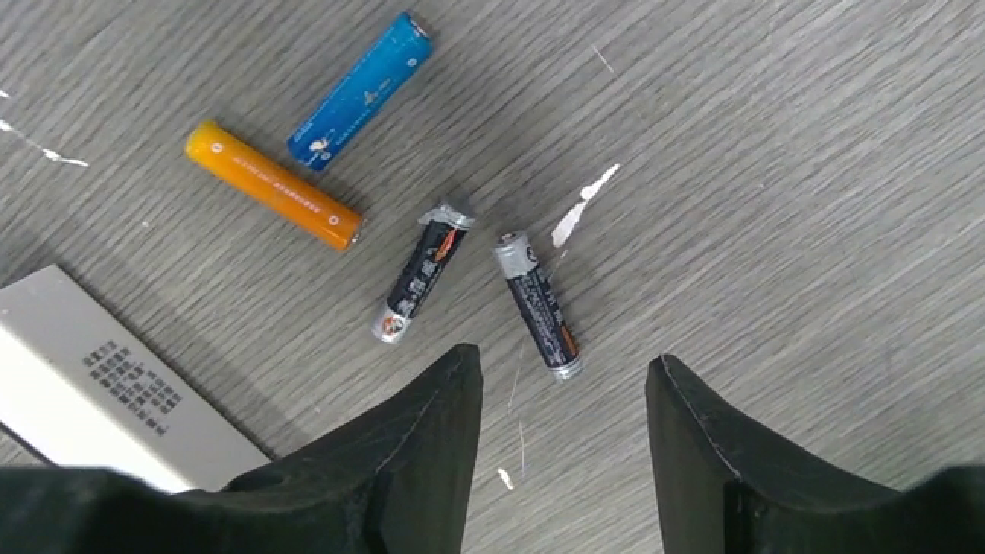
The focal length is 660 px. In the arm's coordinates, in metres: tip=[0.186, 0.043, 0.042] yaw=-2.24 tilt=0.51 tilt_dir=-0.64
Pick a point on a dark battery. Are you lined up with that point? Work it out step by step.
Dark battery: pixel (530, 288)
Going straight down, the gripper lands at: (566, 318)
Offset right in the image: about -0.009 m
Offset up in the image: about 0.010 m
Image right, in the arm's axes = (cos(yaw), sin(yaw)) = (cos(-2.24), sin(-2.24)) = (-0.620, -0.784)
Image up, in the arm's axes = (-sin(yaw), cos(yaw)) = (0.784, -0.620)
Move = offset right * image right + offset up * image up = -0.009 * (-0.620, -0.784) + 0.010 * (0.784, -0.620) = (0.013, 0.001) m
New position = tip + move = (0.186, 0.043) + (0.013, 0.001) = (0.199, 0.044) m
Length of the move = sqrt(0.013^2 + 0.001^2) = 0.013 m
Lined up (within 0.02 m)? 0.013 < 0.02, so yes
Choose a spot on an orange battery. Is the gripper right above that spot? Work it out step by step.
Orange battery: pixel (219, 154)
Going straight down, the gripper lands at: (566, 318)
Offset right in the image: about -0.082 m
Offset up in the image: about 0.045 m
Image right, in the arm's axes = (cos(yaw), sin(yaw)) = (cos(-2.24), sin(-2.24)) = (-0.620, -0.784)
Image up, in the arm's axes = (-sin(yaw), cos(yaw)) = (0.784, -0.620)
Move = offset right * image right + offset up * image up = -0.082 * (-0.620, -0.784) + 0.045 * (0.784, -0.620) = (0.086, 0.036) m
New position = tip + move = (0.186, 0.043) + (0.086, 0.036) = (0.272, 0.079) m
Length of the move = sqrt(0.086^2 + 0.036^2) = 0.093 m
Lined up (within 0.02 m)? 0.093 >= 0.02, so no
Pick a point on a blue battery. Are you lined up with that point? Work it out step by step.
Blue battery: pixel (399, 52)
Going straight down, the gripper lands at: (566, 318)
Offset right in the image: about -0.037 m
Offset up in the image: about 0.068 m
Image right, in the arm's axes = (cos(yaw), sin(yaw)) = (cos(-2.24), sin(-2.24)) = (-0.620, -0.784)
Image up, in the arm's axes = (-sin(yaw), cos(yaw)) = (0.784, -0.620)
Move = offset right * image right + offset up * image up = -0.037 * (-0.620, -0.784) + 0.068 * (0.784, -0.620) = (0.076, -0.013) m
New position = tip + move = (0.186, 0.043) + (0.076, -0.013) = (0.262, 0.030) m
Length of the move = sqrt(0.076^2 + (-0.013)^2) = 0.077 m
Lined up (within 0.02 m)? 0.077 >= 0.02, so no
